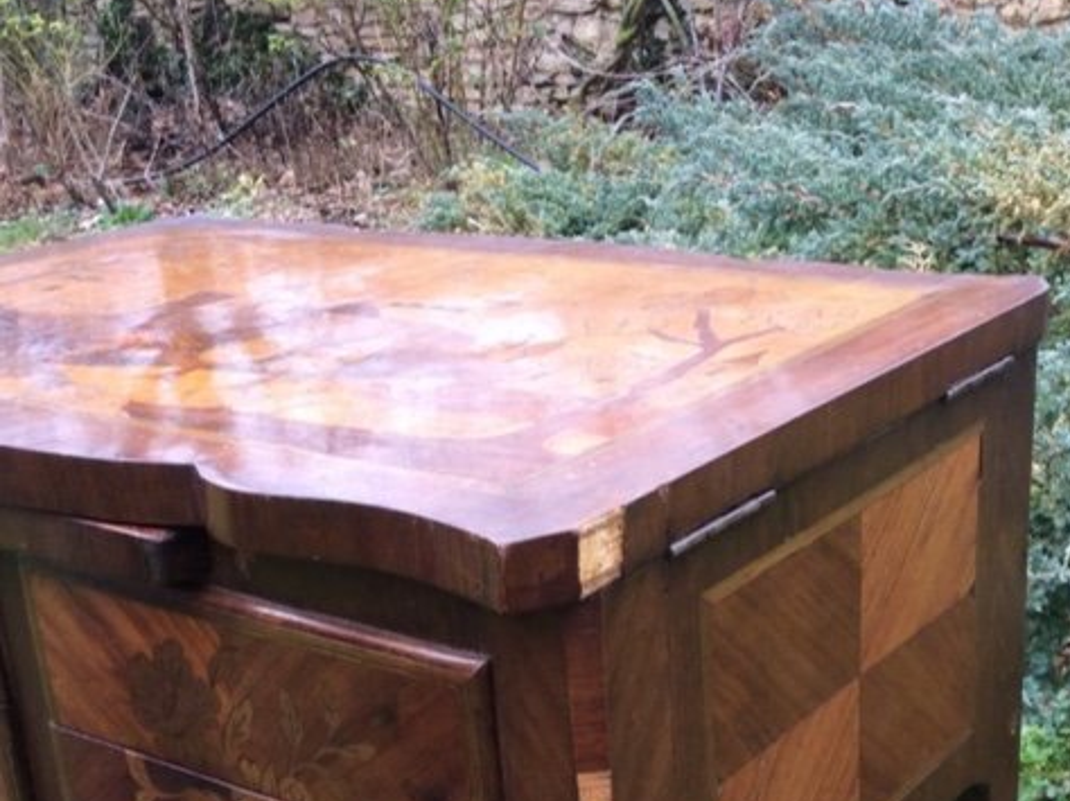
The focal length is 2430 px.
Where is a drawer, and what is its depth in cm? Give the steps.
Pixel: (283, 707)
Endpoints: (34, 626), (495, 779)
Apparent size = √((495 - 34)² + (779 - 626)²) = 486 px
Actual size ≈ 22.3 cm
Depth = focal length × actual size / apparent size = 2430 × 22.3 / 486 = 111.5 cm
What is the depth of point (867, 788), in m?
1.25
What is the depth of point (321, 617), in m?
1.08
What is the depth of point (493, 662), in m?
1.03
